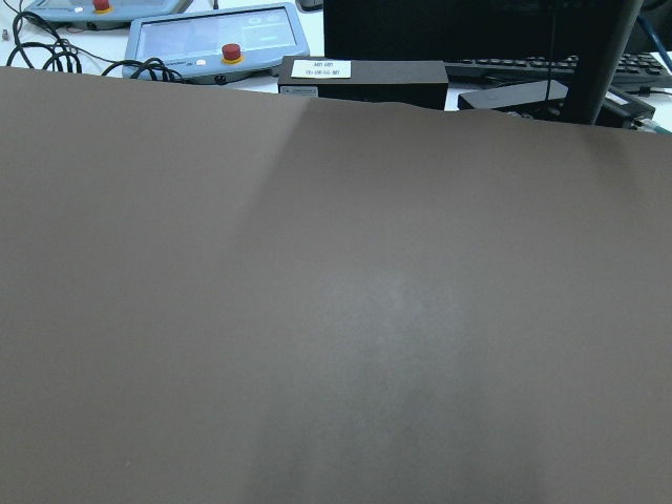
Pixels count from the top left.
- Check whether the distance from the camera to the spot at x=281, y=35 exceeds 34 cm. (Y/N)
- Y
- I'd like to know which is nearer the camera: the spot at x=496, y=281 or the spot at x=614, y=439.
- The spot at x=614, y=439
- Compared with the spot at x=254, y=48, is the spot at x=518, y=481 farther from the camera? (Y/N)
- N
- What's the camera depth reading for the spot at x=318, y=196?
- Roughly 43.9 cm
